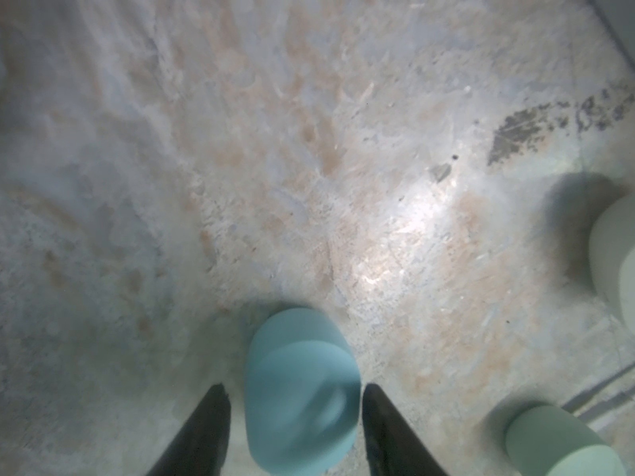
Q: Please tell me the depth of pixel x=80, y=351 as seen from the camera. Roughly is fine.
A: 95 mm.
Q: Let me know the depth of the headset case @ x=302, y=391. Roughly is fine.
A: 82 mm.
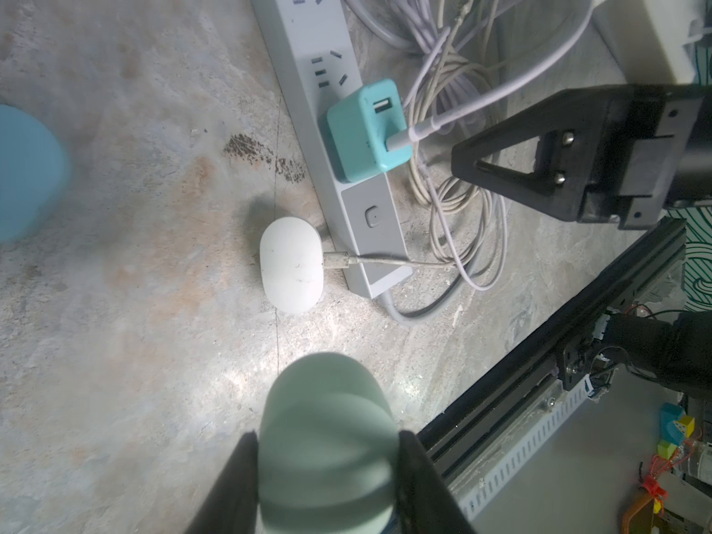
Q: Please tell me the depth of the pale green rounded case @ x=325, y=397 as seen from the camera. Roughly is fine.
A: 81 mm.
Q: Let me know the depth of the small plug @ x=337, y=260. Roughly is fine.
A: 209 mm.
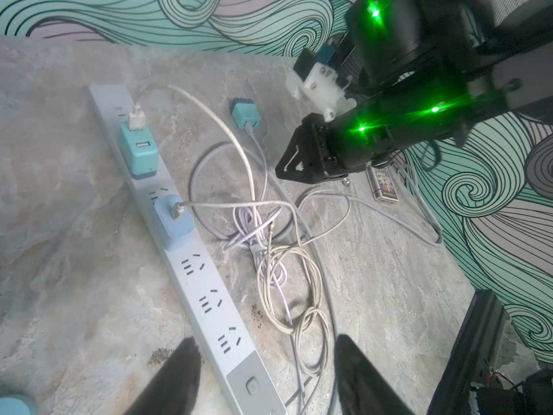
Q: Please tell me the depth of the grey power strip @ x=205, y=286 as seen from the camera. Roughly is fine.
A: 249 mm.
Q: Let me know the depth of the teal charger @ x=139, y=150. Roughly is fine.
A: 223 mm.
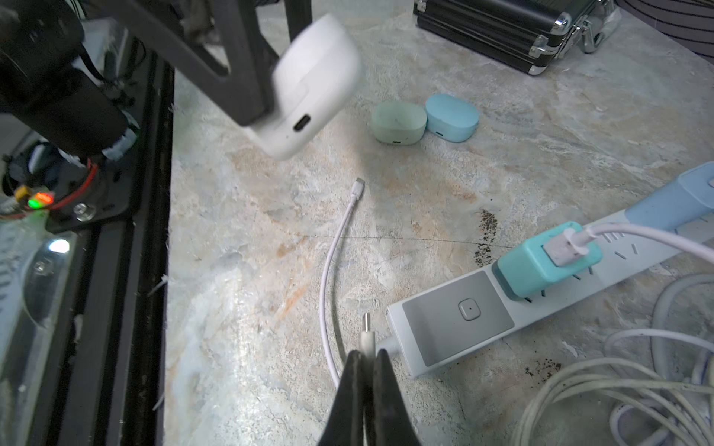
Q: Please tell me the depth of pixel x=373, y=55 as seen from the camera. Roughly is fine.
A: 365 mm.
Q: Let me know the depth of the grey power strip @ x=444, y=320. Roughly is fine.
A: 168 mm.
